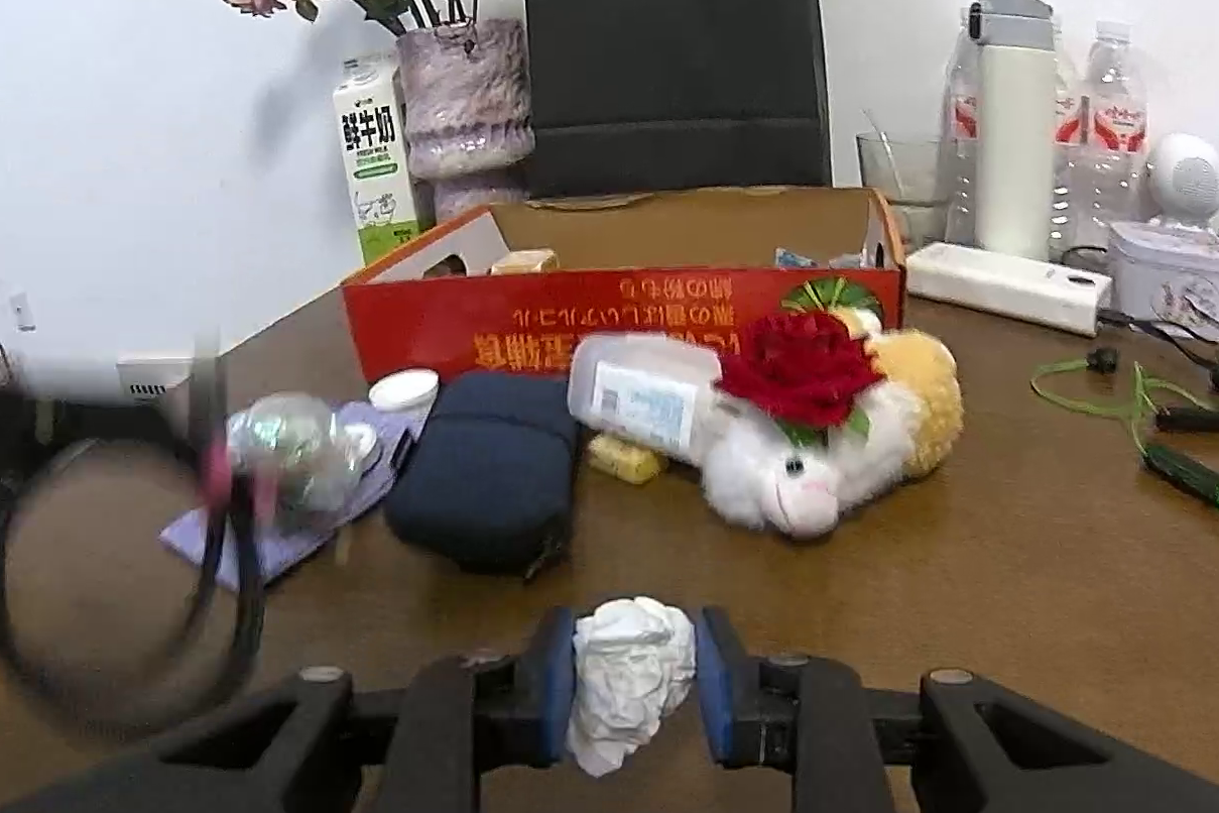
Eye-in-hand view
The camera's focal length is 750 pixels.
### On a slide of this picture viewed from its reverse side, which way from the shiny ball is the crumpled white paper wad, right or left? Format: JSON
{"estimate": "left"}

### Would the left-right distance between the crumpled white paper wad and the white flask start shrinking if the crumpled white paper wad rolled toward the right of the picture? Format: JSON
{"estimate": "yes"}

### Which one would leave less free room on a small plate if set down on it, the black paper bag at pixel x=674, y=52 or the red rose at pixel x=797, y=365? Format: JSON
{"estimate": "the black paper bag"}

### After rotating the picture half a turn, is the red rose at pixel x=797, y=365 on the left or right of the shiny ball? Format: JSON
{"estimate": "left"}

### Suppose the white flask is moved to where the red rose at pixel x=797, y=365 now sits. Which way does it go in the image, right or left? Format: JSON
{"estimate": "left"}

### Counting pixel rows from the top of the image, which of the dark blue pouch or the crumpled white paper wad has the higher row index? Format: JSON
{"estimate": "the crumpled white paper wad"}

